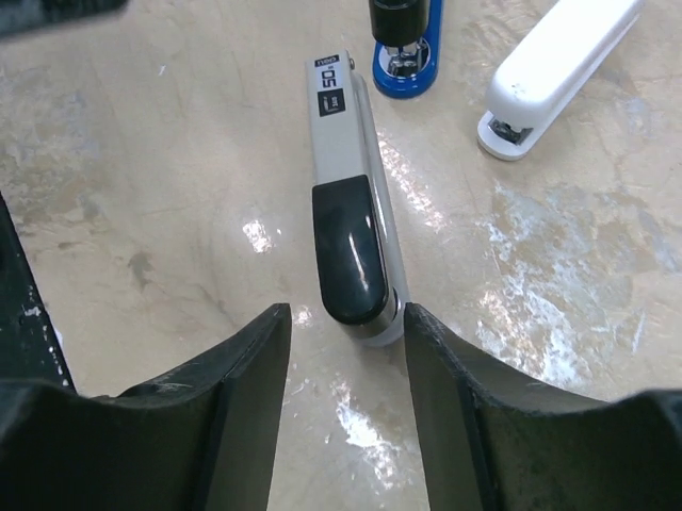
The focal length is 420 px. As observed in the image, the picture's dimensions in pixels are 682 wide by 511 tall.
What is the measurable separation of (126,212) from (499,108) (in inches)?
8.88

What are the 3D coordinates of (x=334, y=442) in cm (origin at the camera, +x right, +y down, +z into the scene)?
(-0.8, 9.2, 21.3)

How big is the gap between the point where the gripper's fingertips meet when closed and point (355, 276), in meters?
0.020

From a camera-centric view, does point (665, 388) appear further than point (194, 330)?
No

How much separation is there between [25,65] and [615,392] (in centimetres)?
43.1

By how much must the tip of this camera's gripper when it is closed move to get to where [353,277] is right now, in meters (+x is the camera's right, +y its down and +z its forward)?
(0.003, -0.012, 0.015)

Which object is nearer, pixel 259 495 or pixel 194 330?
pixel 259 495

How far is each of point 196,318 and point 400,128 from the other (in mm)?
159

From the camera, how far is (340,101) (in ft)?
0.655

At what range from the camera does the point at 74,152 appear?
282 millimetres

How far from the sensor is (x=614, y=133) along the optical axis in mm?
210

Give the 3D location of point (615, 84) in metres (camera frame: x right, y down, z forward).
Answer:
(0.138, -0.092, 0.214)

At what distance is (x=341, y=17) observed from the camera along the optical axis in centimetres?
25.6

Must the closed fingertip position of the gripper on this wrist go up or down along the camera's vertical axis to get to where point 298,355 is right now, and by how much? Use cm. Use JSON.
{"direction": "down", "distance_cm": 3.2}

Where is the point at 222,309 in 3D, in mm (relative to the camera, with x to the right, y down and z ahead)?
(-73, 27, 239)

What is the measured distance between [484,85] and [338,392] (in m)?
0.183

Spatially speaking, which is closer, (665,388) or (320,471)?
(665,388)

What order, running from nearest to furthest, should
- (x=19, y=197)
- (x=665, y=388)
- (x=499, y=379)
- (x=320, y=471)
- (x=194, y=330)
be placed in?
1. (x=499, y=379)
2. (x=665, y=388)
3. (x=320, y=471)
4. (x=194, y=330)
5. (x=19, y=197)

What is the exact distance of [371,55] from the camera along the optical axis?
24.7 cm

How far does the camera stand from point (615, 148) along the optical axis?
20.9 cm

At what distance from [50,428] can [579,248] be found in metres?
0.219

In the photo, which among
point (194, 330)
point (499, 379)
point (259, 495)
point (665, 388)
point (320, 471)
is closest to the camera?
point (499, 379)

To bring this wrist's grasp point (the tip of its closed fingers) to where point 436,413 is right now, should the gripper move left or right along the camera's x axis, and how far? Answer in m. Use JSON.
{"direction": "right", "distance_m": 0.021}

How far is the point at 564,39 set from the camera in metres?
0.176

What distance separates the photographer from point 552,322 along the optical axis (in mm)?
201

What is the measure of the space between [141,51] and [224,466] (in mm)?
304

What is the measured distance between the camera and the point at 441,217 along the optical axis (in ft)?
0.727
